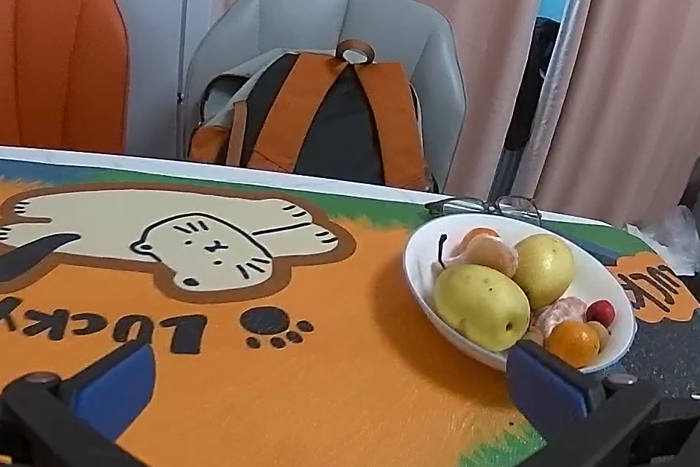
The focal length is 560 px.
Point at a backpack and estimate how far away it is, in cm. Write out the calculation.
Location: (294, 112)
Opposite edges: (205, 91), (420, 119)
Apparent size = √((420 − 205)² + (119 − 91)²) = 217 px
Physical size ≈ 34.9 cm
Depth = focal length × physical size / apparent size = 560 × 34.9 / 217 = 90.1 cm
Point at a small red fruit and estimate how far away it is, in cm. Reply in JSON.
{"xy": [600, 310], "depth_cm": 42.0}
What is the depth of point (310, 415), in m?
0.339
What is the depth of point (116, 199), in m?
0.517
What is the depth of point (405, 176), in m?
0.814
